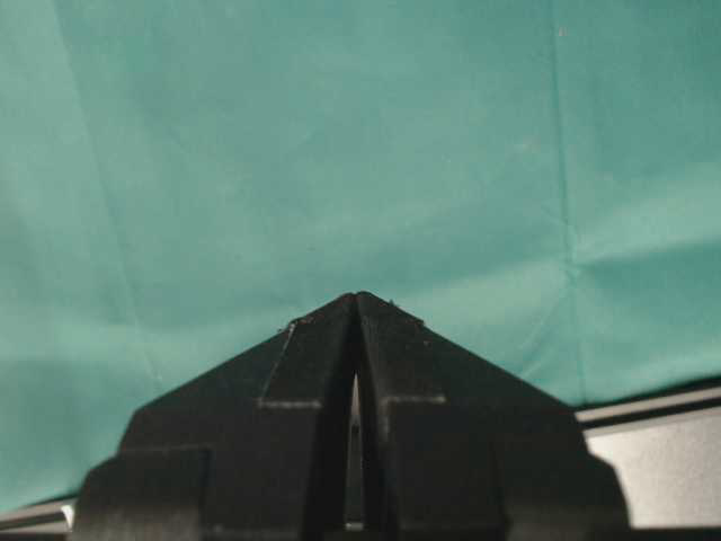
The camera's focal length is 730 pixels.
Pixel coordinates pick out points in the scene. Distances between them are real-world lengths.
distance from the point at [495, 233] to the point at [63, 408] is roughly 27 centimeters
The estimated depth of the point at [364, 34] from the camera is 37 centimeters.
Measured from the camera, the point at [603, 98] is 39 centimeters away.
